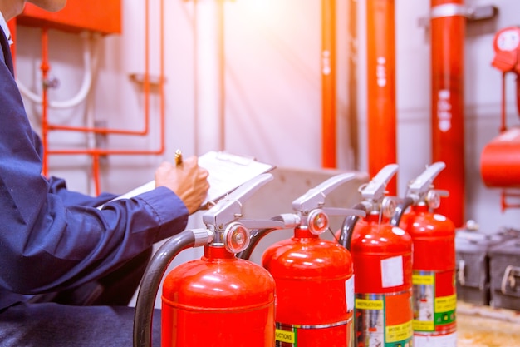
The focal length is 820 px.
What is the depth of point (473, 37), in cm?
271.9
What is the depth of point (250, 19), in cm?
281.7
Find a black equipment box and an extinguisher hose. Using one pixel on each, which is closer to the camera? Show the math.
Black equipment box: pixel (475, 264), depth ≈ 214.9 cm
Extinguisher hose: pixel (257, 239), depth ≈ 138.4 cm
Compare the depths: 138.4 < 214.9
Answer: extinguisher hose
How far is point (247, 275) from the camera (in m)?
1.247
